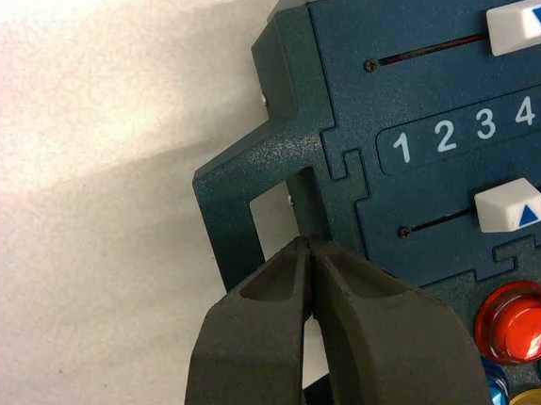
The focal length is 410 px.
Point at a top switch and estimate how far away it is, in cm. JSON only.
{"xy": [524, 23], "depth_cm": 11.5}
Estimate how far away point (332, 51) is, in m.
0.122
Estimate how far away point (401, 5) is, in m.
0.123
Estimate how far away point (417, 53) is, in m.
0.127
